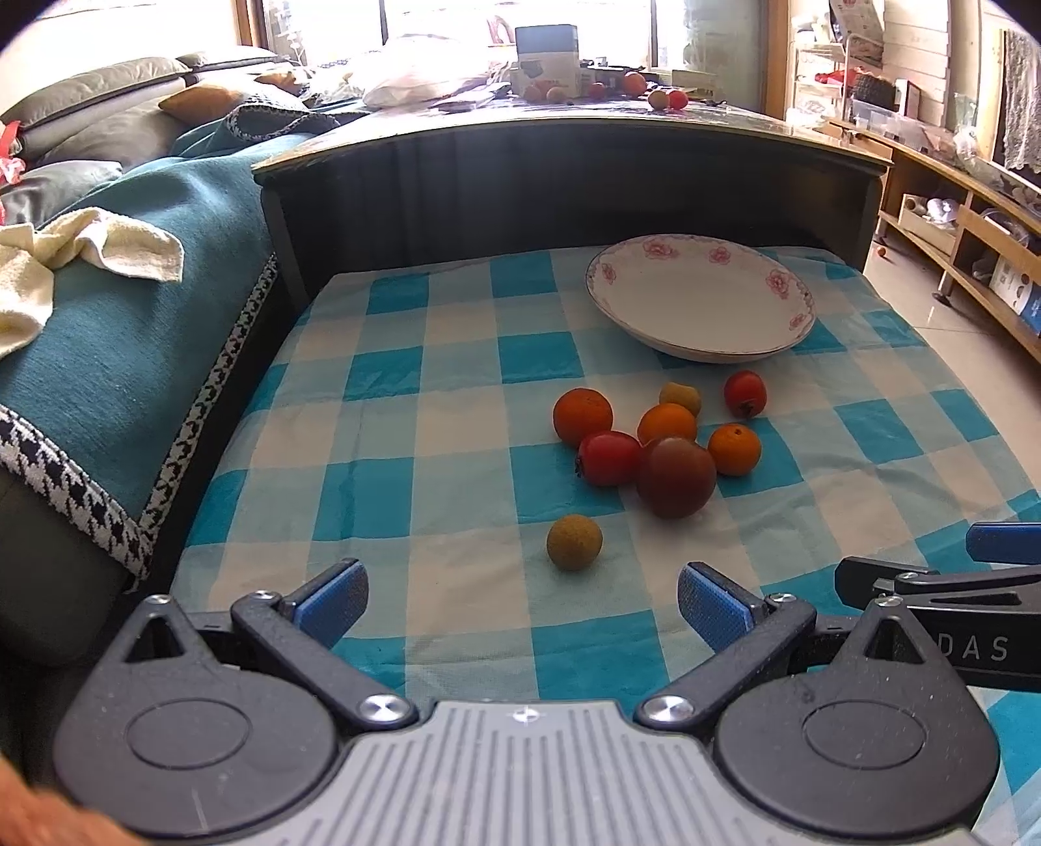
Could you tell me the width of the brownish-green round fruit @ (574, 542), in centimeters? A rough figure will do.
I'd say 3 cm.
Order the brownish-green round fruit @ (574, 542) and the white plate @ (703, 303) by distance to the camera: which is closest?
The brownish-green round fruit is in front.
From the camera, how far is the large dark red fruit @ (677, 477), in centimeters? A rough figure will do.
Its depth is about 22 cm.
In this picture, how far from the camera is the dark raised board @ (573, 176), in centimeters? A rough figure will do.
Close to 38 cm.
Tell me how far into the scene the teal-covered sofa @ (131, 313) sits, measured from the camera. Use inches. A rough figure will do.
Close to 9 in.
